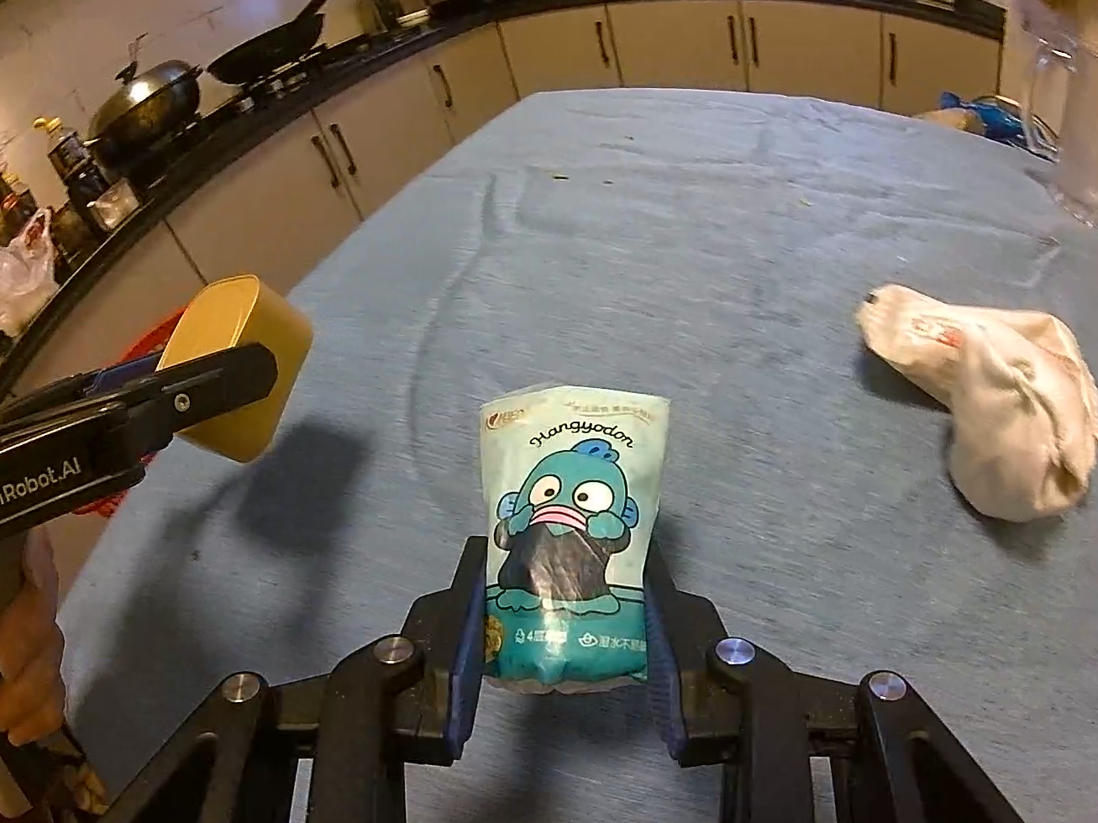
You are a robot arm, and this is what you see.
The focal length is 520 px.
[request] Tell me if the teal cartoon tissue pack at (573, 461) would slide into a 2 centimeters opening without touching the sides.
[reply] no
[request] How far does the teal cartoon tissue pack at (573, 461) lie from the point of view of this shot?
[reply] 0.116 meters
